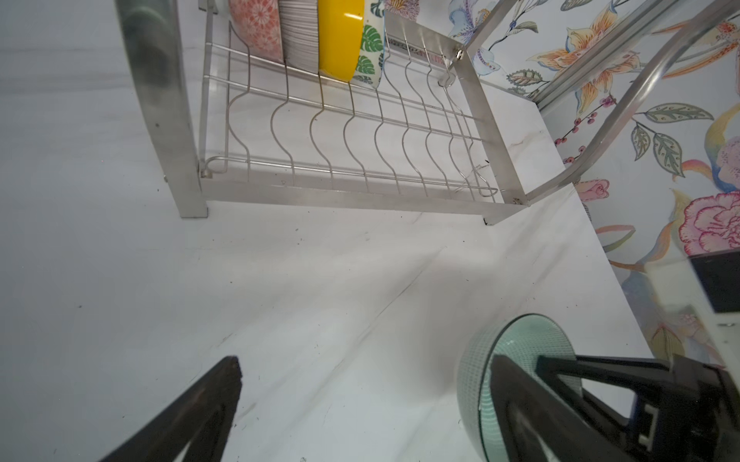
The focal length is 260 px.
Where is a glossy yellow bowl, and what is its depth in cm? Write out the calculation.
Position in the image: (335, 58)
Edges: (318, 41), (360, 41)
Size in pixels = 360 − 318 = 42 px
True size ≈ 4.1 cm
Distance from the camera = focal length × true size ÷ size in pixels = 260 × 4.1 ÷ 42 = 25.4 cm
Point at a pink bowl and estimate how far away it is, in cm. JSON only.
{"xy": [255, 18], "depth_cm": 22.6}
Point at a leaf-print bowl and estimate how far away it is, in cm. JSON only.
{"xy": [368, 71], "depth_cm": 28.7}
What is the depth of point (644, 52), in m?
0.519
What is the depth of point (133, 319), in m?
0.186
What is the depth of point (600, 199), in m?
0.575
